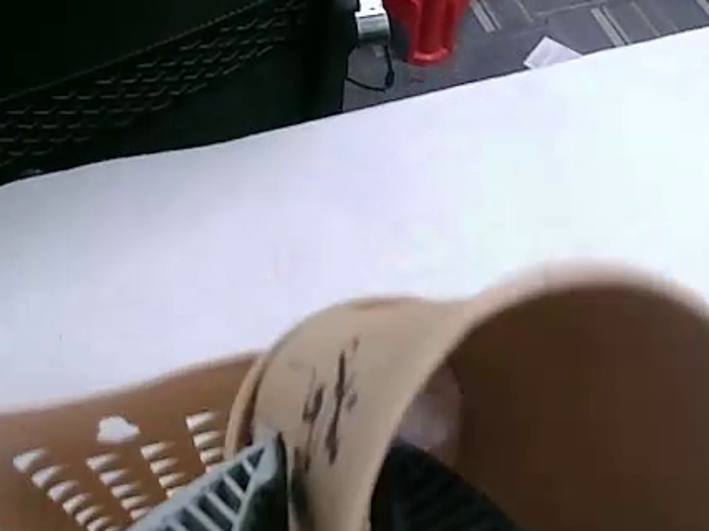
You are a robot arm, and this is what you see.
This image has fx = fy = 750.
Could you estimate how far the point at (214, 503) is from the camera? Roughly is fine.
=> 4 inches
Estimate the camera's range to the beige slotted plastic basket seen at (50, 490). Roughly is fine.
=> 8 inches
Please tell me the depth of the point at (534, 45) as seen from the camera. Roughly is fine.
=> 63 inches
Can you tell me which is farther away, the point at (582, 189) or the point at (635, 33)?
=> The point at (635, 33)
